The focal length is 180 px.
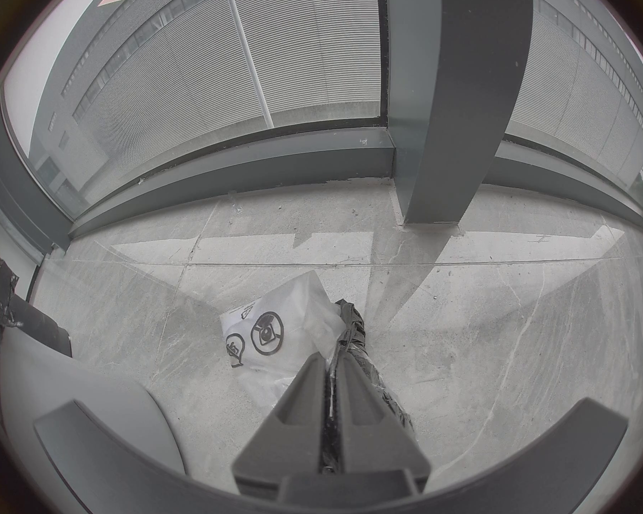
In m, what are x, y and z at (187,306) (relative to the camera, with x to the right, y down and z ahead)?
(-0.151, 0.056, 0.179)

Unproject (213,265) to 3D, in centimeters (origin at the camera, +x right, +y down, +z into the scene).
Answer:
(-12.8, 1.1, 20.2)

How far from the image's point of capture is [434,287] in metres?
0.15

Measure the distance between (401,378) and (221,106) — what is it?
1.346ft

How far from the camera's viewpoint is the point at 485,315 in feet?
0.41

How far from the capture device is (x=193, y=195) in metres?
0.28

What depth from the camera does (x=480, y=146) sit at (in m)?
0.10

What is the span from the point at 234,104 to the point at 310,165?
17.3 centimetres

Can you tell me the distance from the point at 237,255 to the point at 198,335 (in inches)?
3.75

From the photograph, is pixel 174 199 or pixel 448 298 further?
pixel 174 199

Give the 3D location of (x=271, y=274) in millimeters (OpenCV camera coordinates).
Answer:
(-50, 18, 183)

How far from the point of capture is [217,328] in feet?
0.53

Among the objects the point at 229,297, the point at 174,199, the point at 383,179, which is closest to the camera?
the point at 229,297

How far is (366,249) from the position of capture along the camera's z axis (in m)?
0.18

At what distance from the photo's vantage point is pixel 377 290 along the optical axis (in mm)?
157

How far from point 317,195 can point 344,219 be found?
0.179 ft

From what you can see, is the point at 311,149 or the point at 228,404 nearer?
the point at 228,404

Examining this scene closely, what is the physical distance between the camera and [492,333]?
0.379 feet

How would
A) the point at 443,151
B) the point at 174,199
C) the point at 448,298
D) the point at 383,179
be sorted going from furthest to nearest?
the point at 174,199, the point at 383,179, the point at 448,298, the point at 443,151

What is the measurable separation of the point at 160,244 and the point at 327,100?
33.8cm

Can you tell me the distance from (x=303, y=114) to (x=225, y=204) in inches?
7.14

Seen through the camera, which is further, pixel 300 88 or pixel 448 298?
pixel 300 88

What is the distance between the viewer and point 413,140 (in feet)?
0.43
